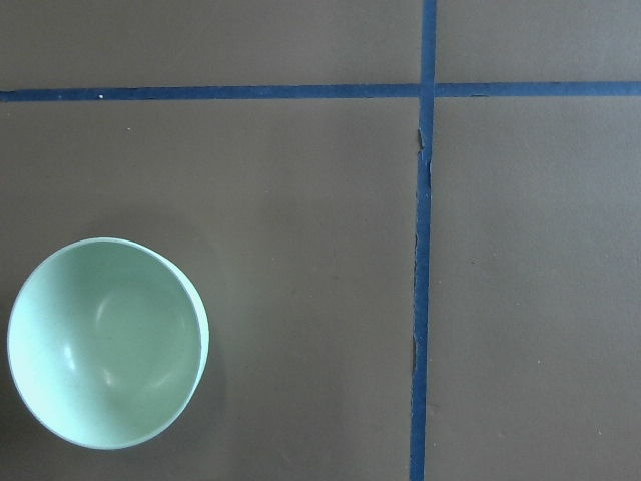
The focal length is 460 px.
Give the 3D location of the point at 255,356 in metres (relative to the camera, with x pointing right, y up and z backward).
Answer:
(-0.049, -0.087, -0.344)

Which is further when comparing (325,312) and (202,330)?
(325,312)

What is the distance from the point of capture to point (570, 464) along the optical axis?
12.47 inches

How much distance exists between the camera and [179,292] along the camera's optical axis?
13.20 inches

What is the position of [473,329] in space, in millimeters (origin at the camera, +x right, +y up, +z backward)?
(107, -64, -327)

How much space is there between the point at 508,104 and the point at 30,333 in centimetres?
36.8

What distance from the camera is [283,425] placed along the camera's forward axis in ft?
1.11

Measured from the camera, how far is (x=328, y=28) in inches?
13.55

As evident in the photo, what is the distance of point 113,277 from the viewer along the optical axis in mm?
337

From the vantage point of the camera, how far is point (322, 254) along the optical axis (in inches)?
13.39

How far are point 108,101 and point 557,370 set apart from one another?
1.269ft

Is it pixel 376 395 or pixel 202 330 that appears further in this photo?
pixel 376 395

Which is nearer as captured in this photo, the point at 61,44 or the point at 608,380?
the point at 608,380

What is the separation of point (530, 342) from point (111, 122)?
35.1 centimetres

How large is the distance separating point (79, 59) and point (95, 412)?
269 mm

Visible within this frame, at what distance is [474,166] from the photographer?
1.082ft

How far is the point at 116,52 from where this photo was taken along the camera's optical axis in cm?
36.2

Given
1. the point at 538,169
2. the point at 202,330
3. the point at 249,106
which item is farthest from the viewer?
the point at 249,106

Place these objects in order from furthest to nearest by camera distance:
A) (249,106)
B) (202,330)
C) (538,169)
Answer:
(249,106) → (538,169) → (202,330)

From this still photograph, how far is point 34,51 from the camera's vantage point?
37.0 centimetres

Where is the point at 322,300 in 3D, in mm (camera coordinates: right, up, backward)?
(0, -45, -339)

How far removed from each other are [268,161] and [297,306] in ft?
0.36

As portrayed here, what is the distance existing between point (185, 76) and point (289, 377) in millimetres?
241
